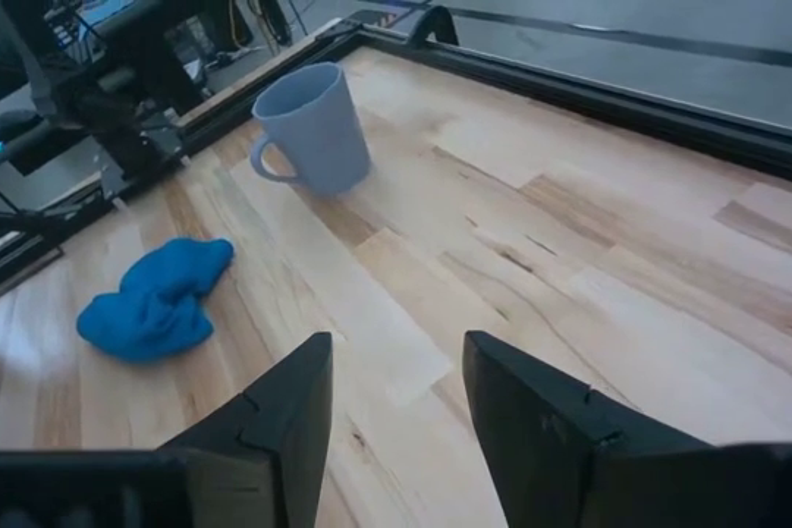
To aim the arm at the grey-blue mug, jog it 52 mm left and 39 mm up.
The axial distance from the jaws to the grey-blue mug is 319 mm.
